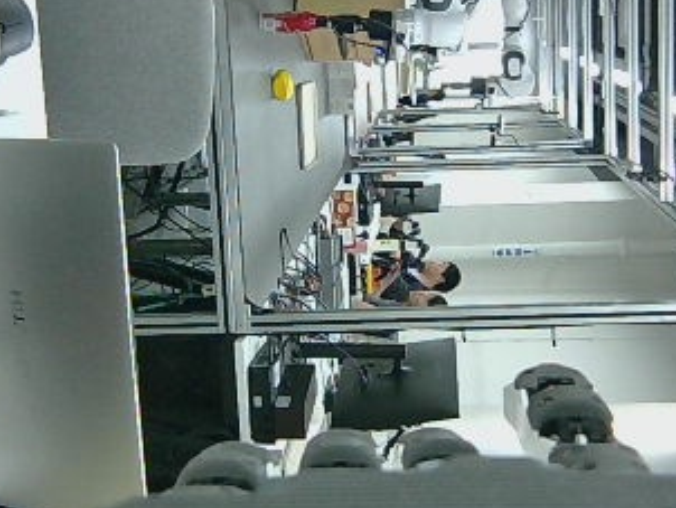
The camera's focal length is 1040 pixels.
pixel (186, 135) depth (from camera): 49.6 inches
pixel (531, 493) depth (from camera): 4.1 inches
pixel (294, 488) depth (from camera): 4.3 inches
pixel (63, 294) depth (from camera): 34.1 inches
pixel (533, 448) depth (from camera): 7.0 inches
